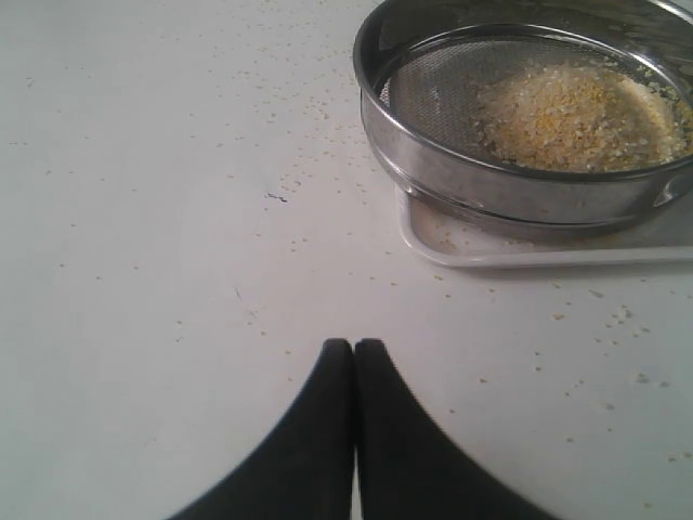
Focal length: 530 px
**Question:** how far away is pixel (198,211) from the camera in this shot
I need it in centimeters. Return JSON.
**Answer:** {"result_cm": 31.7}

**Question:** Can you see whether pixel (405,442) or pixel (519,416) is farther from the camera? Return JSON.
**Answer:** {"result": "pixel (519,416)"}

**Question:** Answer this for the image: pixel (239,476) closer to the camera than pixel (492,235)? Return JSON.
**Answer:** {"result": true}

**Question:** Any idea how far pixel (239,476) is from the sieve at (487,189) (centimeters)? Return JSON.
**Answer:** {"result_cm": 20.4}

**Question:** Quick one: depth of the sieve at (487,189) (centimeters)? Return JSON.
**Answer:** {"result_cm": 24.8}

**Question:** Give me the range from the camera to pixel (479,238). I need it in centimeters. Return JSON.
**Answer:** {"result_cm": 28.3}

